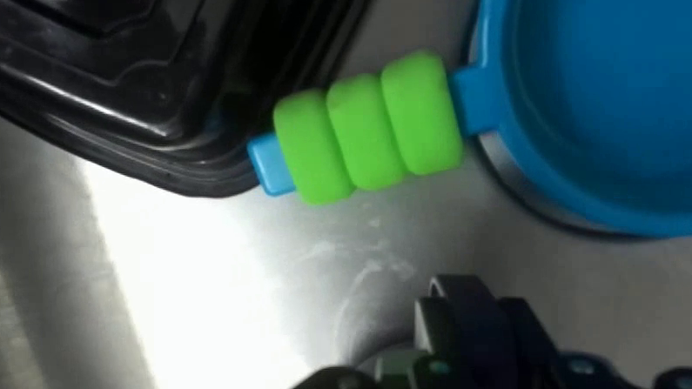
Taking the green grip as reference, does the blue pan located at (662, 77) lie to the right or left of it in the picture?
Right
Looking at the gripper camera image, is the green grip wider than 2 cm? Return a boolean.
True
